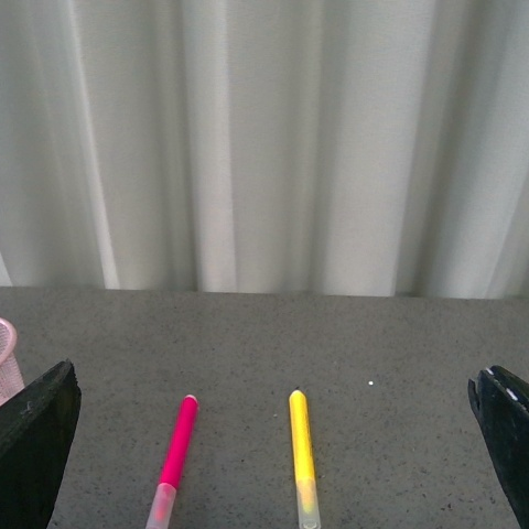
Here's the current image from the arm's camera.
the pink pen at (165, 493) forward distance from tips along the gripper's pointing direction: 14.8 centimetres
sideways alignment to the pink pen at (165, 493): left 5.9 centimetres
